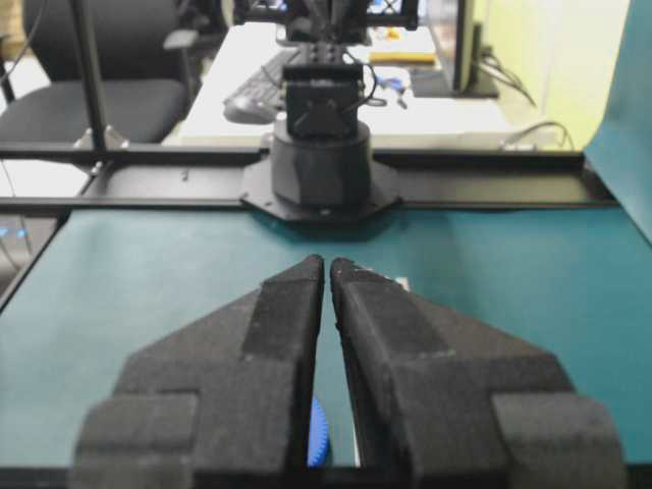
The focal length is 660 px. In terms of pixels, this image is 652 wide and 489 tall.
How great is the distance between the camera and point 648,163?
775 millimetres

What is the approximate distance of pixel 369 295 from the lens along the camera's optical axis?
0.406 feet

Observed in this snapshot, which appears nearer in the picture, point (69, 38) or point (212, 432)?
point (212, 432)

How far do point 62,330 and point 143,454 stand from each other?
59.7 cm

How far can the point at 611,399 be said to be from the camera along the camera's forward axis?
1.786ft

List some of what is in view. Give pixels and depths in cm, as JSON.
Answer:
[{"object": "gear", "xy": [317, 448], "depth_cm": 46.8}]

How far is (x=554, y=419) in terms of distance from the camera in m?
0.08

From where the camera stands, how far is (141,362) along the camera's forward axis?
3.54 inches

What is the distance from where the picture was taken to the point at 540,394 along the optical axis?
0.269ft

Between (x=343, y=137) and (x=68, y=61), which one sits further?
(x=68, y=61)

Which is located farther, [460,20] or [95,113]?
[460,20]

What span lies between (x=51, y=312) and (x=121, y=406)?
62.4 cm

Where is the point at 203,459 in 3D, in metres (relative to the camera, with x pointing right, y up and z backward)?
(-0.014, -0.024, -0.077)

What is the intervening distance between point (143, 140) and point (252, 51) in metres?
0.42

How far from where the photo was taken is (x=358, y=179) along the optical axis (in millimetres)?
797

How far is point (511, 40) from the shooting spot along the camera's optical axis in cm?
177.4

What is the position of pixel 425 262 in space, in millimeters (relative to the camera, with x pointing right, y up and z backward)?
(115, -9, -734)

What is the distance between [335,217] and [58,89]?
1621 mm
